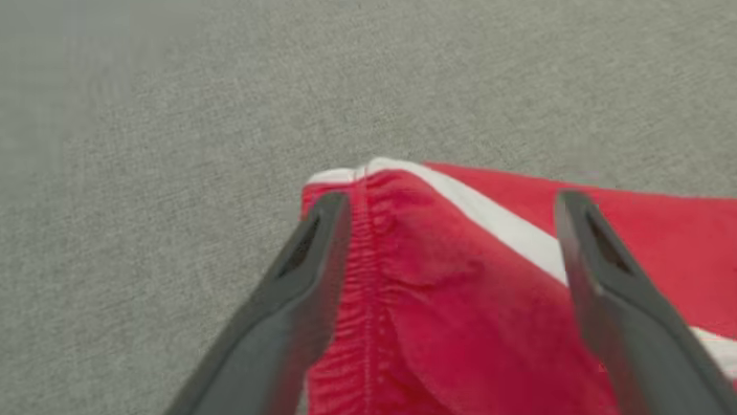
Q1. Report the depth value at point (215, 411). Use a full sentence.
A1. Point (215, 411) is at a depth of 6.7 cm.

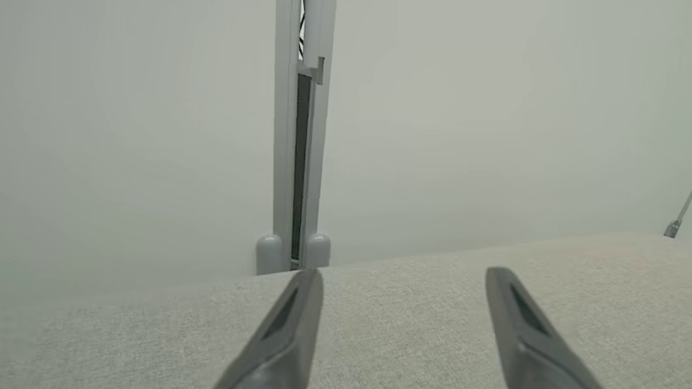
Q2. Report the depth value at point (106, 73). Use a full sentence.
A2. Point (106, 73) is at a depth of 52.1 cm.

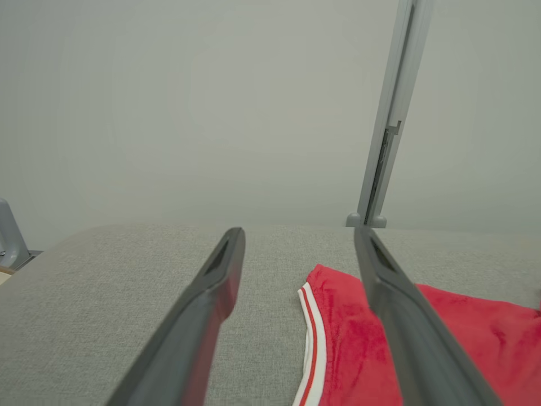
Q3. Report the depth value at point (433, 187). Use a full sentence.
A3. Point (433, 187) is at a depth of 72.2 cm.

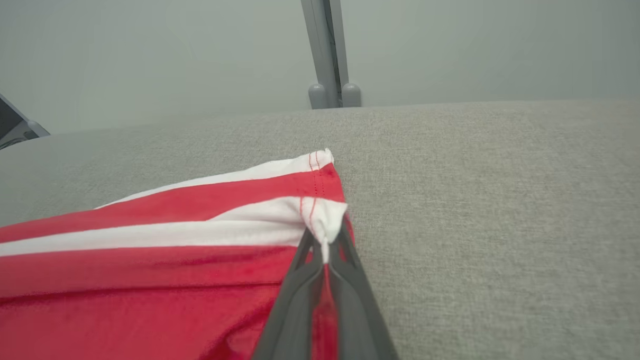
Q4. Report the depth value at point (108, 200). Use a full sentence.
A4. Point (108, 200) is at a depth of 21.7 cm.

